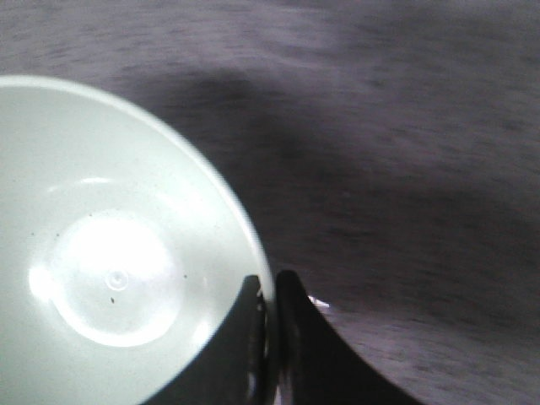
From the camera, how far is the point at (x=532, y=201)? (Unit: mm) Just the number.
171
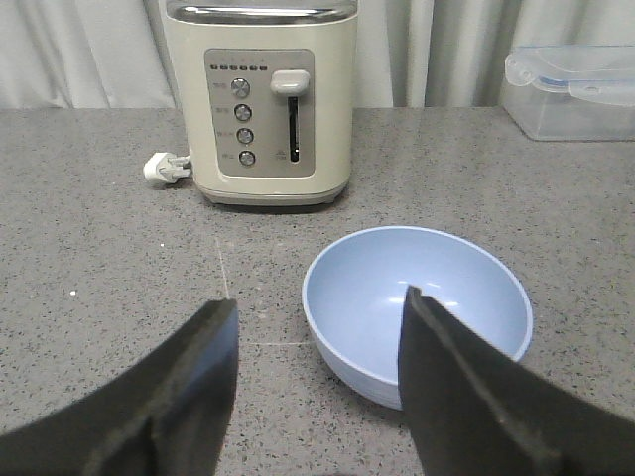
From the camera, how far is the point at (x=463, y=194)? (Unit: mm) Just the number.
485
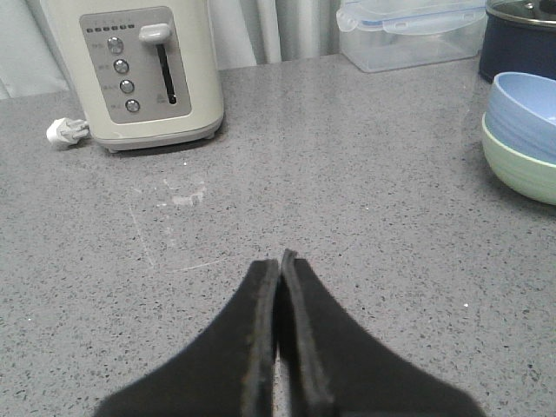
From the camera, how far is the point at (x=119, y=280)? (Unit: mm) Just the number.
329
